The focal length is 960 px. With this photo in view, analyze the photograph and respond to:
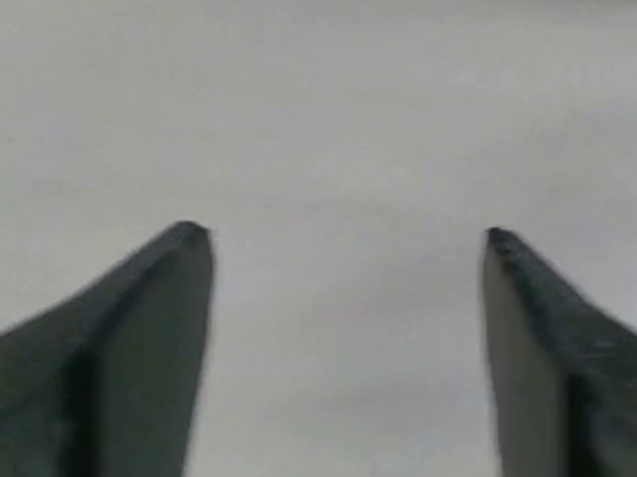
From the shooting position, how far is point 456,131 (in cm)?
30.8

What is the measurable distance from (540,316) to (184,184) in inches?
8.22

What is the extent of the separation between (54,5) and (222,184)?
0.073m

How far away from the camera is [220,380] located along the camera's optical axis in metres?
0.330

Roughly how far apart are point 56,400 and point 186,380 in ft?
0.156

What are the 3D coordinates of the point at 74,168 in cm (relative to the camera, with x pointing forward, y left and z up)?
(29.2, 7.3, 2.2)

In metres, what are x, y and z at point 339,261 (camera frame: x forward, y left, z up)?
(0.320, -0.008, -0.007)

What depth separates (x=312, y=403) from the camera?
340 mm

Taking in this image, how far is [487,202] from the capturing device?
320mm

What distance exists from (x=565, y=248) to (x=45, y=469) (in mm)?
276

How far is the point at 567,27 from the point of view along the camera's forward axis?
299mm

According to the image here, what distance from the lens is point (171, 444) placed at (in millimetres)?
125

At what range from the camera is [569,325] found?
100 millimetres

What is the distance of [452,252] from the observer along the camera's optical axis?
1.067 ft

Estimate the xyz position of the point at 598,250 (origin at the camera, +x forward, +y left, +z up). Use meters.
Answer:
(0.335, -0.100, -0.004)

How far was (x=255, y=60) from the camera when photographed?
28.7 cm
